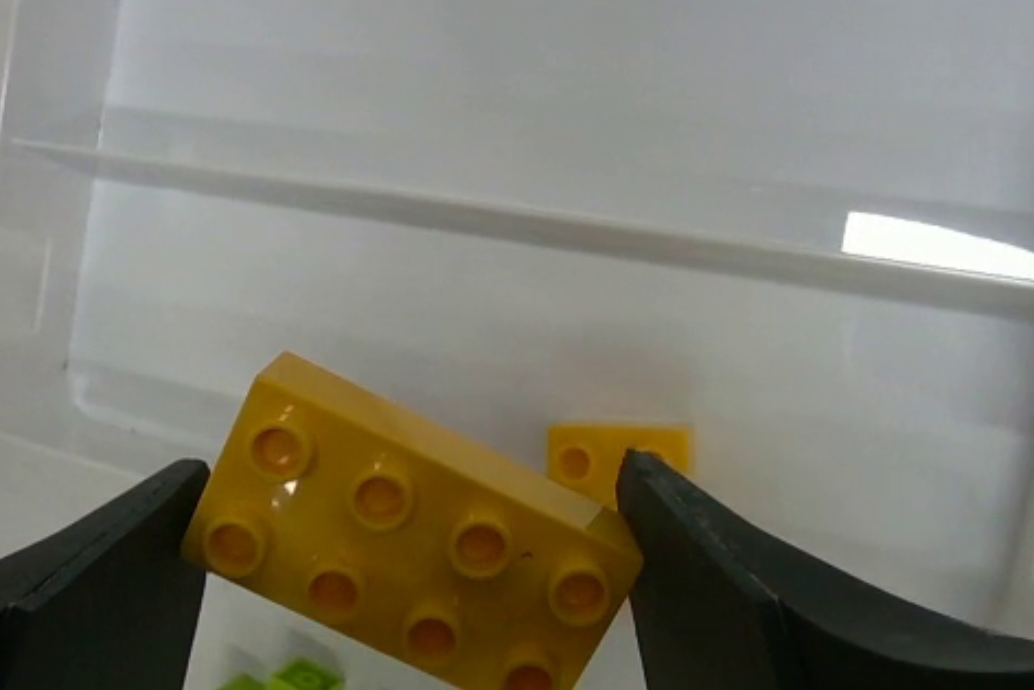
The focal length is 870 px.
Estimate depth: the yellow brick at pixel (362, 515). Measure in mm. Answer: 121 mm
For my lab report, what is the width of the yellow brick at pixel (362, 515) in mm? Answer: 33 mm
What is the real-world size of the yellow brick at pixel (362, 515) at its longest in mm? Answer: 61 mm
